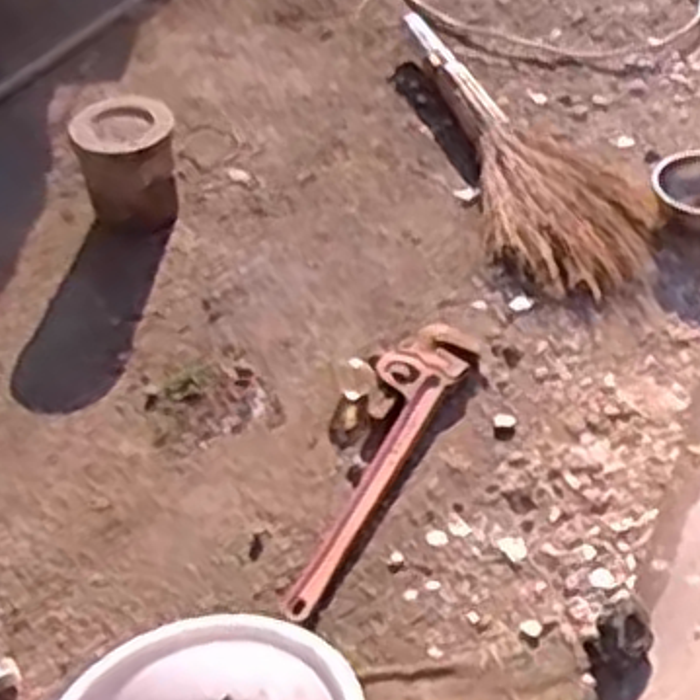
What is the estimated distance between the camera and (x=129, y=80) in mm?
1953

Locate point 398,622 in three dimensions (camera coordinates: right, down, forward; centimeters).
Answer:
(4.7, 25.6, 112.2)

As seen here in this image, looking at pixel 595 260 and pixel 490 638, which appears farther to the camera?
pixel 595 260

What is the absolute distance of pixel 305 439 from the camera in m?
1.304

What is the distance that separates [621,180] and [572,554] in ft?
1.846

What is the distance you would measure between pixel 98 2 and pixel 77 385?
91.7 centimetres

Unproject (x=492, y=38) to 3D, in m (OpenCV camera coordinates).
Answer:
(0.219, -0.479, 1.825)

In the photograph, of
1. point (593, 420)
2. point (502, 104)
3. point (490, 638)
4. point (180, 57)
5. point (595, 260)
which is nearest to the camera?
point (490, 638)

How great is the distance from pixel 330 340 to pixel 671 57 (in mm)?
724

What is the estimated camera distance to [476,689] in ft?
3.487

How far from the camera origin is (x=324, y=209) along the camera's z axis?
62.05 inches

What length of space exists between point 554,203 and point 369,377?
1.158ft

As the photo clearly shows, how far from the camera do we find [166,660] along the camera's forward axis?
41.51 inches

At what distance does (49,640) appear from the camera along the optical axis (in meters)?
1.144

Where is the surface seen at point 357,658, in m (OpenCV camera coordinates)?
(0.008, 0.282, 1.098)

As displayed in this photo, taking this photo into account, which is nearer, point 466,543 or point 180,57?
point 466,543

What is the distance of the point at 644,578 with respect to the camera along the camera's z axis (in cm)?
112.0

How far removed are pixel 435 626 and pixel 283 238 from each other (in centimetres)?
60.4

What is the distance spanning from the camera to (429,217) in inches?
61.16

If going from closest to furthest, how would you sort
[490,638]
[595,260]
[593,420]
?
[490,638] → [593,420] → [595,260]

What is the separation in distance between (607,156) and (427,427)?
53.7 cm

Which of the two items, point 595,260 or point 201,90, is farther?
point 201,90

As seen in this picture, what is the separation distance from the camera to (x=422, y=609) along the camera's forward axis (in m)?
1.131
